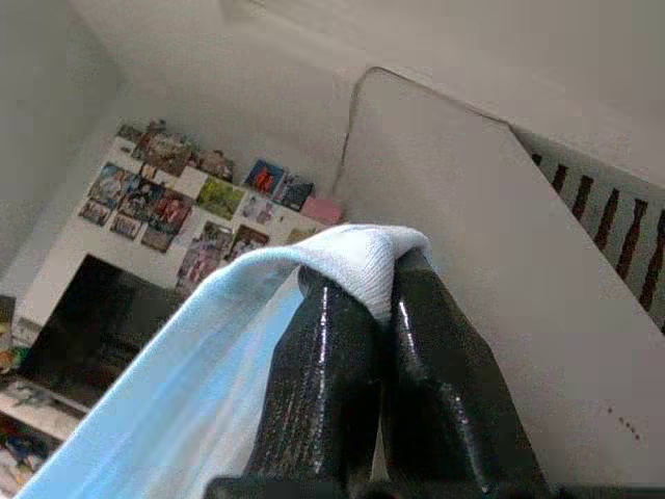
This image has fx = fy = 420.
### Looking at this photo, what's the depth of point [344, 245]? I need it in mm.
Point [344, 245] sits about 76 millimeters away.

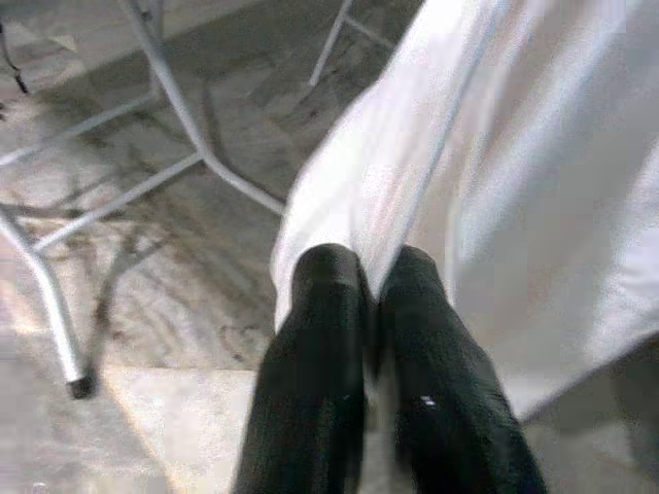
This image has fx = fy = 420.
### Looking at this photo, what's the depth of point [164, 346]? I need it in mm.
Point [164, 346] sits about 757 millimeters away.

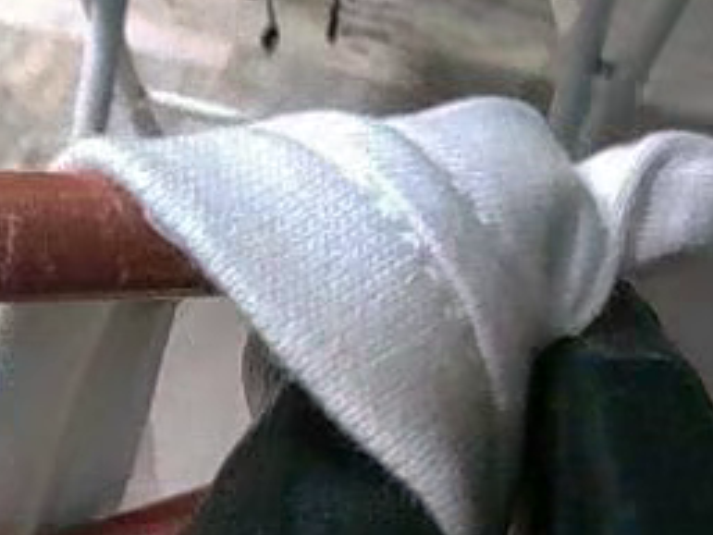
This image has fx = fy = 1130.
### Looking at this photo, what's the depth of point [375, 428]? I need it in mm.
Point [375, 428] sits about 64 millimeters away.

